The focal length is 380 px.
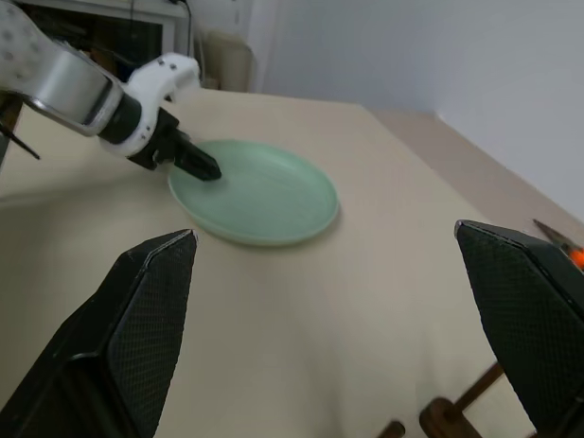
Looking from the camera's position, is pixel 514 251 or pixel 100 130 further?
pixel 100 130

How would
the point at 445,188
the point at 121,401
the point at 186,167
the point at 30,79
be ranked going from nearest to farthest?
the point at 121,401, the point at 30,79, the point at 186,167, the point at 445,188

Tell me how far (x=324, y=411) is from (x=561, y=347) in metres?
0.236

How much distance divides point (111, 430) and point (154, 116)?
334 mm

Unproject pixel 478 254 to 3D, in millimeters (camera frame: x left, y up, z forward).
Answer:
(-45, -9, 90)

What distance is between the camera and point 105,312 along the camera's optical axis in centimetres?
6.2

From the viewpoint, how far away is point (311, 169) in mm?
511

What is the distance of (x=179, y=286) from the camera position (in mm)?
88

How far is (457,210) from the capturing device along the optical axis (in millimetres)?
541

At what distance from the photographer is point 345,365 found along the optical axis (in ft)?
0.986

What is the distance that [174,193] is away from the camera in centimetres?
38.9

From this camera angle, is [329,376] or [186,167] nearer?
[329,376]

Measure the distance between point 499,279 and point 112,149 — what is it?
1.158ft

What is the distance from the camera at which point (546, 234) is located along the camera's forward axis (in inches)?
22.19

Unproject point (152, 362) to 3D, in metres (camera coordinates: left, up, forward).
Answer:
(0.026, -0.027, 0.070)

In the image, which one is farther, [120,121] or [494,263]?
[120,121]

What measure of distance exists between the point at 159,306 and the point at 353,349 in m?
0.268

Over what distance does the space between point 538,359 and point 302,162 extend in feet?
1.516

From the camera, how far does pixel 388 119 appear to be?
2.596 ft

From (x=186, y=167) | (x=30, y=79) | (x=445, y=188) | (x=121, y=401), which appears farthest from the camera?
(x=445, y=188)

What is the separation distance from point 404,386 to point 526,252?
0.259 m

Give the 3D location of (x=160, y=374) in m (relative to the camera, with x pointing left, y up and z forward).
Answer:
(0.026, -0.031, 0.074)

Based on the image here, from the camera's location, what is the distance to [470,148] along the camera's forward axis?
0.782 m
